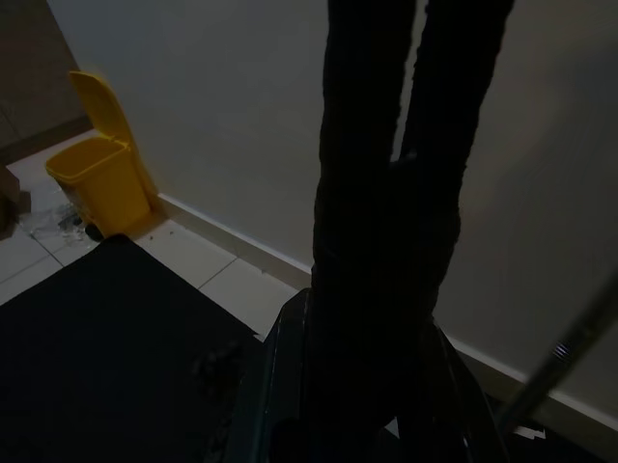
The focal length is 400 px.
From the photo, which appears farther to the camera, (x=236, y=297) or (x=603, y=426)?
(x=236, y=297)

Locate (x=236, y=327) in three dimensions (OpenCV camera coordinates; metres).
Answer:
(-0.175, 0.222, 0.898)

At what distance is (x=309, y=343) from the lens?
74mm

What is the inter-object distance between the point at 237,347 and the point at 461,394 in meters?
0.83

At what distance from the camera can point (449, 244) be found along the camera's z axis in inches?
2.65

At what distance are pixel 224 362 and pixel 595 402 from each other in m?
0.65

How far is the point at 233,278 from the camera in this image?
3.348 feet

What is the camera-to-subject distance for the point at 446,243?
6.7 centimetres

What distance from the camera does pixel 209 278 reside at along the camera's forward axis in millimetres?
1027

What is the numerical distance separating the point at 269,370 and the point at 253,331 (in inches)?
33.43

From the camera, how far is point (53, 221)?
1.26m

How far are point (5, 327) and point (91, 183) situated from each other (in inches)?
16.31

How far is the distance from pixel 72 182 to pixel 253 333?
651 millimetres

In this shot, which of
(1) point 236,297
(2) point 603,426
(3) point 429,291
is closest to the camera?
(3) point 429,291

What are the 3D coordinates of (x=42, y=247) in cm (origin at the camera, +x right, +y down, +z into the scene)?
(-82.8, 5.0, 118.9)

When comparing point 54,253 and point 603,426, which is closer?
point 603,426

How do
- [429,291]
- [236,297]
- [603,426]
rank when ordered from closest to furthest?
[429,291]
[603,426]
[236,297]

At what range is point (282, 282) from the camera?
0.99 meters

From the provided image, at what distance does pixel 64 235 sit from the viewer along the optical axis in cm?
122.2

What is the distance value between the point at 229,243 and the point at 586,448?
34.11 inches

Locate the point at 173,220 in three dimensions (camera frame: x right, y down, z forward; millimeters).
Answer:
(-438, -34, 1231)

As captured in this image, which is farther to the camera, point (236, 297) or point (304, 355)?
point (236, 297)

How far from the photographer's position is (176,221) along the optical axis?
121.8 cm
